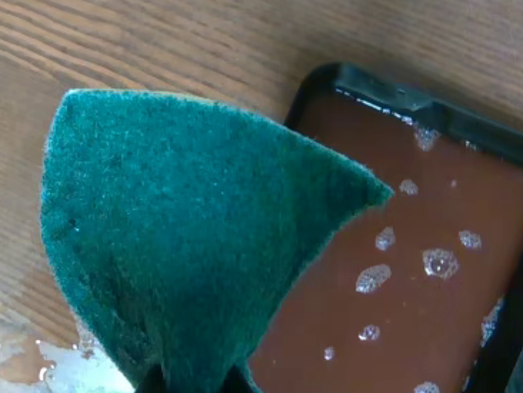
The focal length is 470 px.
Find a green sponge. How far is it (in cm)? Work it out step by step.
Location: (197, 202)
Edge pixels: (81, 318), (252, 115)
Span in pixels = √((252 − 81)² + (318 − 115)²) = 265 px
Physical span ≈ 5.3 cm
Distance from the camera = focal length × physical span / span in pixels = 470 × 5.3 / 265 = 9.4 cm
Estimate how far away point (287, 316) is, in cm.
32.0
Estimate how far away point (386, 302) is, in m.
0.314
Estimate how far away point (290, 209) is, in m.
0.088
